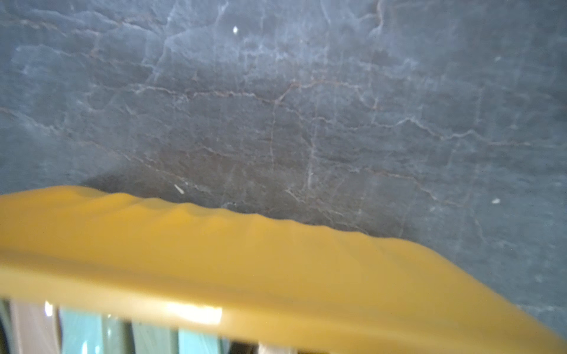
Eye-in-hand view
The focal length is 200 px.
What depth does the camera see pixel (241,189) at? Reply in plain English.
Its depth is about 0.096 meters.
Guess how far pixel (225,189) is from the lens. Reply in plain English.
Roughly 0.096 meters from the viewpoint.
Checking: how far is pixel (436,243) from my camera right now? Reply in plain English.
About 0.097 meters from the camera.
